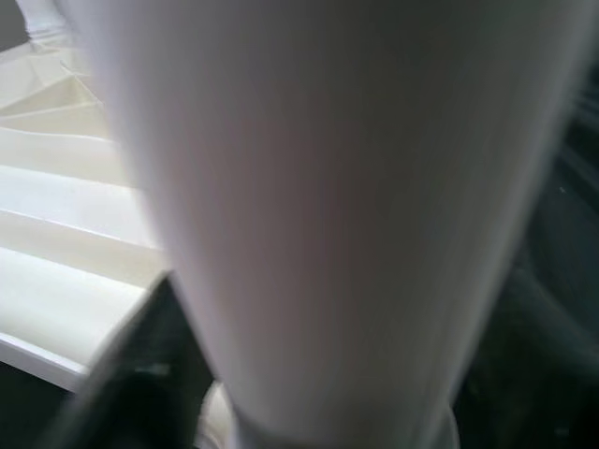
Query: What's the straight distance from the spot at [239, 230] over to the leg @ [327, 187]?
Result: 0.015 m or so.
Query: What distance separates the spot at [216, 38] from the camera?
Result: 0.047 m or so.
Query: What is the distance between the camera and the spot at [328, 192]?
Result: Close to 0.050 m.
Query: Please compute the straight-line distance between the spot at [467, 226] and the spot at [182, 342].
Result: My estimate is 0.050 m.
